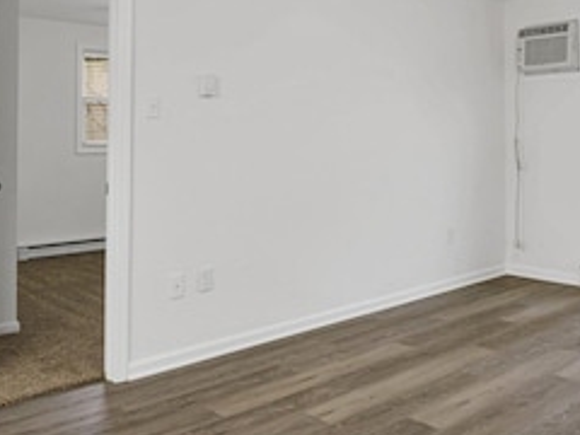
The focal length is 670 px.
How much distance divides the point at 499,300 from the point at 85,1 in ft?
14.8

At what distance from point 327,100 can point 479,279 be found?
2148 mm

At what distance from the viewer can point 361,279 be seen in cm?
464

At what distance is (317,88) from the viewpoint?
14.0 ft

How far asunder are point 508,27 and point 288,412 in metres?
3.90

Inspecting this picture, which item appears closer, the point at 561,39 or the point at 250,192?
the point at 250,192

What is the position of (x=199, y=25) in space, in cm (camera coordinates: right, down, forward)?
(-48, -106, 367)

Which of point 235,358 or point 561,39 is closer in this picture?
point 235,358

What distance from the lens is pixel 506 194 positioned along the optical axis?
18.4ft

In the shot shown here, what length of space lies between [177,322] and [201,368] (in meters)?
0.27

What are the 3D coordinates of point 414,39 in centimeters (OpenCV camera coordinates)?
(94, -134, 484)

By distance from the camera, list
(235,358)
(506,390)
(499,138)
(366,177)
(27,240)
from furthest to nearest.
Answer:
(27,240) → (499,138) → (366,177) → (235,358) → (506,390)

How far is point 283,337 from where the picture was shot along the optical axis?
4185mm

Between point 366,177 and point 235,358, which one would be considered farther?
point 366,177

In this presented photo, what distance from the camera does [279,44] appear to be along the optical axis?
4041mm

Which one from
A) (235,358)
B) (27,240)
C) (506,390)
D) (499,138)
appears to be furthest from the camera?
(27,240)

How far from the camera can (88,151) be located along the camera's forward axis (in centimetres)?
760

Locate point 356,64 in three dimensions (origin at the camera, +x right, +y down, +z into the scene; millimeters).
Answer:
(468, -1056, 4475)

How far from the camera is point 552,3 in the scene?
5.10 m

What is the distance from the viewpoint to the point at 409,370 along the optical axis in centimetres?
351

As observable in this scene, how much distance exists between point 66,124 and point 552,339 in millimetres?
5585

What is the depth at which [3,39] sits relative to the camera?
13.9 feet

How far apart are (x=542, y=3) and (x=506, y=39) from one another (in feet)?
1.44
